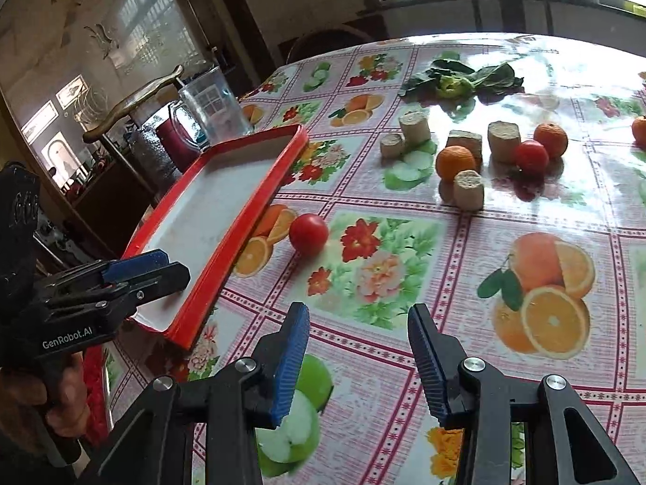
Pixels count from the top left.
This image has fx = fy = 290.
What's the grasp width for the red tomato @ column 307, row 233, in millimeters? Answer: 31 millimetres
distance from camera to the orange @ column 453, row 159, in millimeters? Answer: 219 millimetres
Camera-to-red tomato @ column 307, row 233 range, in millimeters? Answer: 217 millimetres
